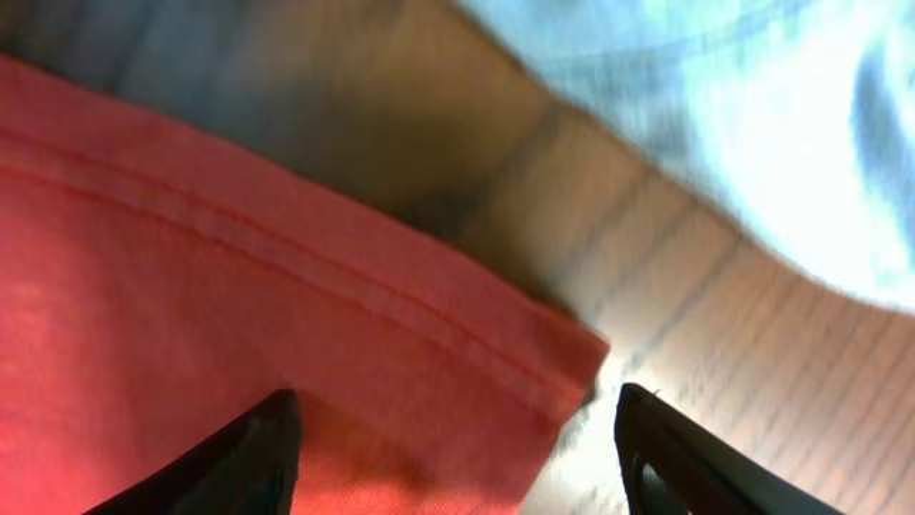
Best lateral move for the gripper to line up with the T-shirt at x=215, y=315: left.
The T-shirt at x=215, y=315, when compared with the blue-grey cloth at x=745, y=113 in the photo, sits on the left.
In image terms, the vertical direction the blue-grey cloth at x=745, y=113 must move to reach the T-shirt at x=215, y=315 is down.
